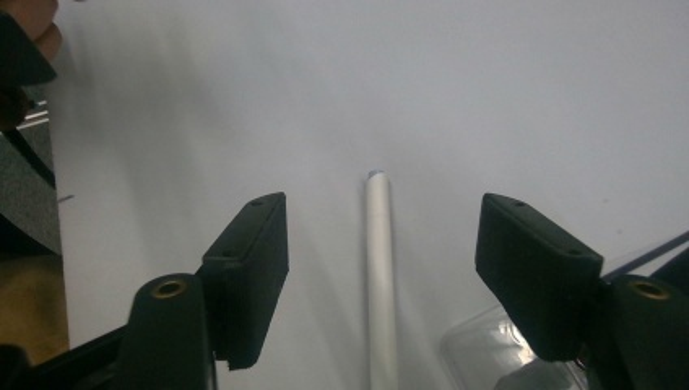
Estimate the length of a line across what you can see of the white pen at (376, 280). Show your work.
Physical size ≈ 1.4 cm
Opposite edges: (366, 280), (393, 280)
Size in pixels = 393 - 366 = 27 px
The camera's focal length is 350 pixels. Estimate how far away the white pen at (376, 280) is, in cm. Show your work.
Depth = focal length × physical size / size in pixels = 350 × 1.4 / 27 = 18.1 cm
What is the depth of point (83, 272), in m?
0.185
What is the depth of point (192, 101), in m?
0.234
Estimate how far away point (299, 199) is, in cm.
20.5
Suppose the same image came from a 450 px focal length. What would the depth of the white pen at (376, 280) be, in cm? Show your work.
Depth = focal length × physical size / size in pixels = 450 × 1.4 / 27 = 23.3 cm
